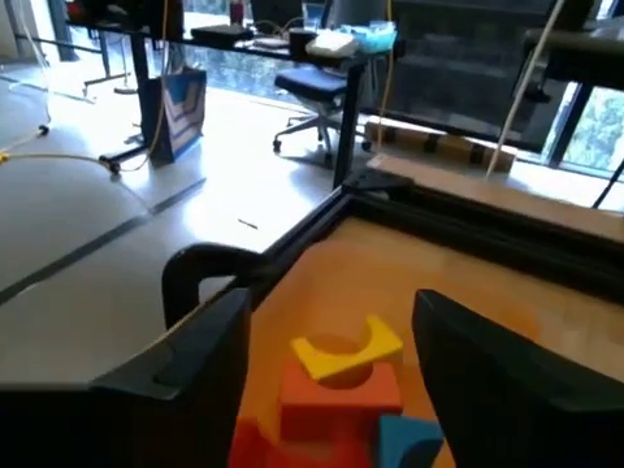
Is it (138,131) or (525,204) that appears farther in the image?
(138,131)

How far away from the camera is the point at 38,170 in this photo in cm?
223.1

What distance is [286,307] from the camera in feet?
0.817

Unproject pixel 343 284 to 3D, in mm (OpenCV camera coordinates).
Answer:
(20, 32, 271)

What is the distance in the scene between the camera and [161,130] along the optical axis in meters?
2.422

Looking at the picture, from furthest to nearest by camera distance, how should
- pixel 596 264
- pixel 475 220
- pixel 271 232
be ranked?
1. pixel 271 232
2. pixel 475 220
3. pixel 596 264

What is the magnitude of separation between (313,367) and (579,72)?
0.656m

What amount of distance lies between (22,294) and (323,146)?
192.0 centimetres

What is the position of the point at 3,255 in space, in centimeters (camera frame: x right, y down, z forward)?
(-125.1, 8.6, 160.5)

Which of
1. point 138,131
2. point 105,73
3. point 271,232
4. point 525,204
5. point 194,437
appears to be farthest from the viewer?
point 105,73

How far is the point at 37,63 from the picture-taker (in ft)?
12.839

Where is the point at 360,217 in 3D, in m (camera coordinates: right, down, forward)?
(0.047, -0.016, 0.420)

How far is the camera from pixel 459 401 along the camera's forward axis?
8.2 centimetres

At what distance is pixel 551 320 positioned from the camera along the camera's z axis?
321 mm

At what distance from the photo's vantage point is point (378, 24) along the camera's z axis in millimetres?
1855

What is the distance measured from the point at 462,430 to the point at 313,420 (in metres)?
0.138

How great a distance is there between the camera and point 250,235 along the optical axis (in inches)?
74.67

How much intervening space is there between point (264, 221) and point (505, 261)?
1.676 m

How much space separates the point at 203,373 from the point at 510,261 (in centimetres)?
36.2

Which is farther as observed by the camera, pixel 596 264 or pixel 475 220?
pixel 475 220

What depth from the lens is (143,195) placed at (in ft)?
6.984

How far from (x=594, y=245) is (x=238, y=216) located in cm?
175.6

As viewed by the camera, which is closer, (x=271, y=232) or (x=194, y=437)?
(x=194, y=437)
